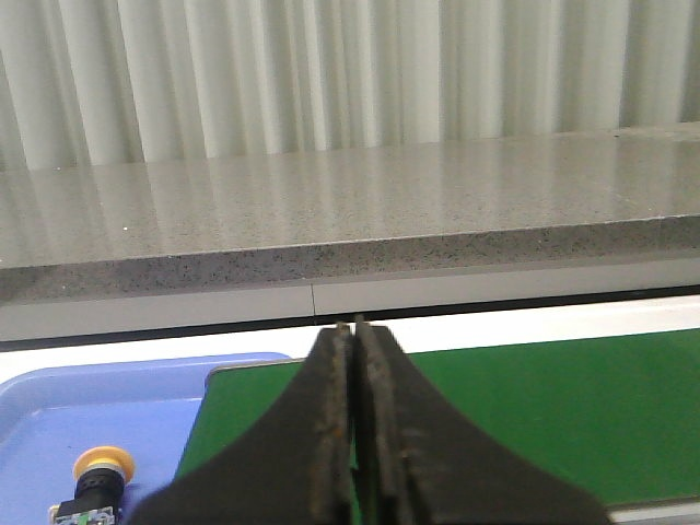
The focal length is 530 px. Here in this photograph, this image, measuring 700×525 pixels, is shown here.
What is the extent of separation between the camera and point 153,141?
1098 millimetres

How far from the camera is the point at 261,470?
0.206 ft

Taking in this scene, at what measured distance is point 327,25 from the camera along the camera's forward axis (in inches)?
40.75

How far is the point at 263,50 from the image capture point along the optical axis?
102.8cm

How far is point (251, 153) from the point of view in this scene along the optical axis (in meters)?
1.121

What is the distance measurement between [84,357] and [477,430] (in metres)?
0.584

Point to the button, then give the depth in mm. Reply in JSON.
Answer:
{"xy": [100, 481], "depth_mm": 342}

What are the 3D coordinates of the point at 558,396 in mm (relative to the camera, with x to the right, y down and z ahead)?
(130, 99, 340)

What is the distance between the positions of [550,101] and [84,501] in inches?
39.35

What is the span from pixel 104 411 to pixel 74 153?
822 mm

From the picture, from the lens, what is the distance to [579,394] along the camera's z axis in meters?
0.340

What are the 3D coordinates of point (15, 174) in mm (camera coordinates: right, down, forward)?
(-673, -128, 1086)

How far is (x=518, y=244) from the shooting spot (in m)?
0.571

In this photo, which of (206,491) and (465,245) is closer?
(206,491)

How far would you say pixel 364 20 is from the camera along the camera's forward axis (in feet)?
3.346

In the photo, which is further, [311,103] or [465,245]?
[311,103]

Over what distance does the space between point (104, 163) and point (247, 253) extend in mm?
693
